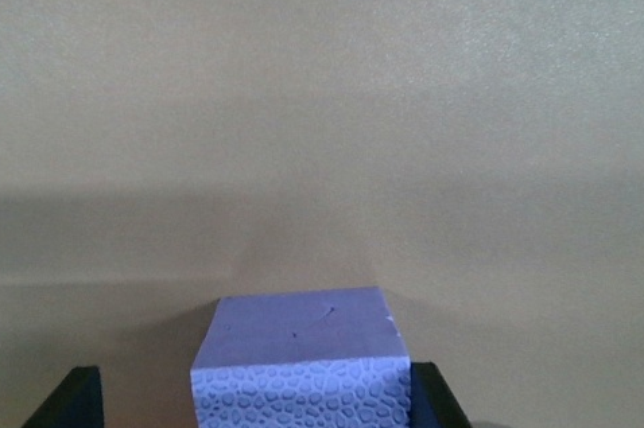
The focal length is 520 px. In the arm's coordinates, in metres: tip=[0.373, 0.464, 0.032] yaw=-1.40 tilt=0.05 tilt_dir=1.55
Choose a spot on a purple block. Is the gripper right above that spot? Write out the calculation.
Purple block: at (301, 390)
Going straight down, the gripper lands at: (255, 373)
Error right in the picture ≈ 0.015 m
Error up in the picture ≈ 0.007 m, ignoring height (the point only appears below the landing spot because of the viewpoint)
Picture right, in the arm's axes = (cos(yaw), sin(yaw)) = (cos(-1.40), sin(-1.40)) = (0.170, -0.985)
Picture up, in the arm's axes = (-sin(yaw), cos(yaw)) = (0.985, 0.170)
Move = error right × picture right + error up × picture up = 0.015 × (0.170, -0.985) + 0.007 × (0.985, 0.170) = (0.009, -0.014) m
Target = tip + move = (0.373, 0.464) + (0.009, -0.014) = (0.382, 0.450) m
Length of the move = √(0.009² + (-0.014)²) = 0.017 m
Lined up (within 0.02 m)? 0.017 < 0.02, so yes
